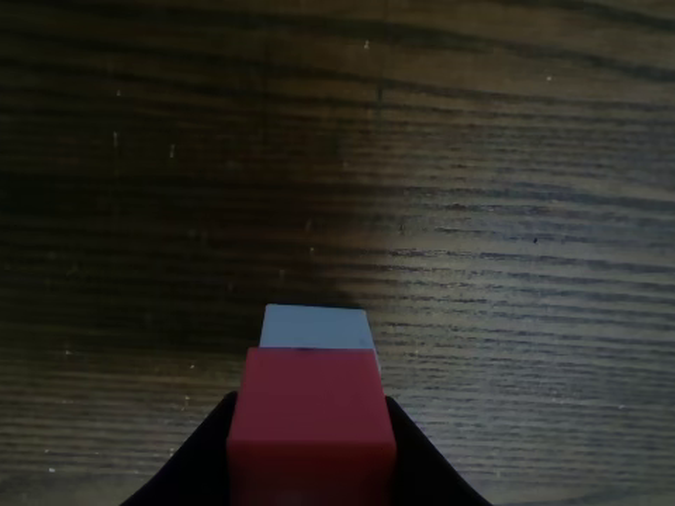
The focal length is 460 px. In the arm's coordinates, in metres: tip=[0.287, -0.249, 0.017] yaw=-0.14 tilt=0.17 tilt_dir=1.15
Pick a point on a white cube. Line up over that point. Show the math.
White cube: at (317, 328)
Going straight down, the gripper lands at: (303, 356)
Offset right in the image: about 0.003 m
Offset up in the image: about 0.016 m
Image right, in the arm's axes = (cos(yaw), sin(yaw)) = (cos(-0.14), sin(-0.14)) = (0.990, -0.140)
Image up, in the arm's axes = (-sin(yaw), cos(yaw)) = (0.140, 0.990)
Move = offset right * image right + offset up * image up = 0.003 * (0.990, -0.140) + 0.016 * (0.140, 0.990) = (0.005, 0.015) m
Target = tip + move = (0.287, -0.249) + (0.005, 0.015) = (0.292, -0.234) m
Length of the move = sqrt(0.005^2 + 0.015^2) = 0.016 m
Lined up already (within 0.02 m)? 0.016 < 0.02, so yes
